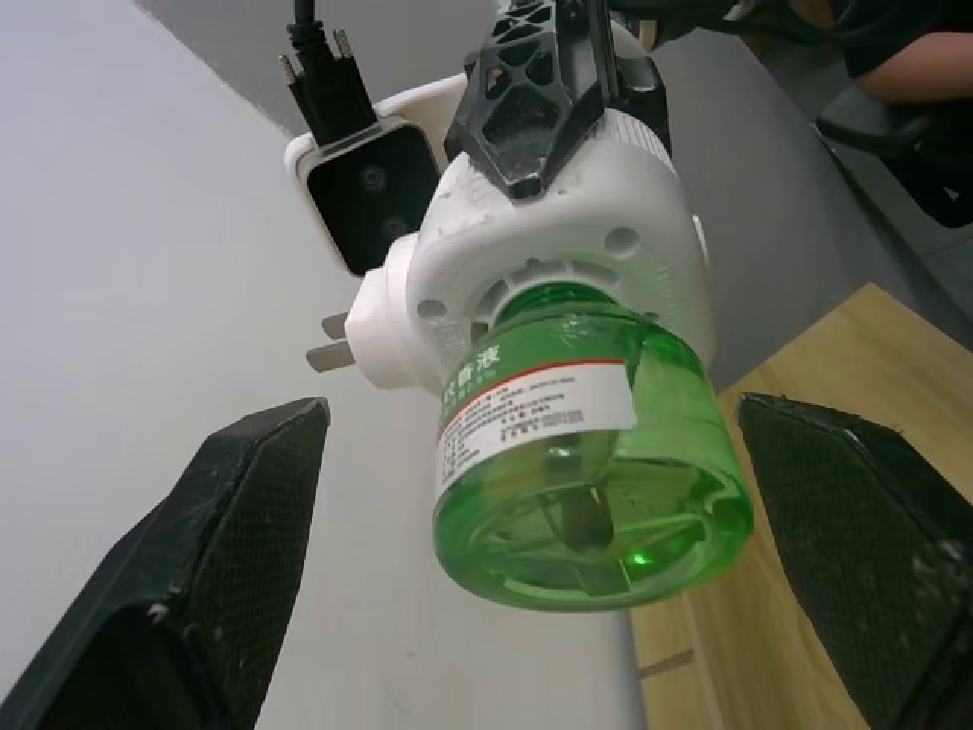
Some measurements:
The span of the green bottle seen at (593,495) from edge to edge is 4cm.
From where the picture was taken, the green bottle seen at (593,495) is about 8cm away.
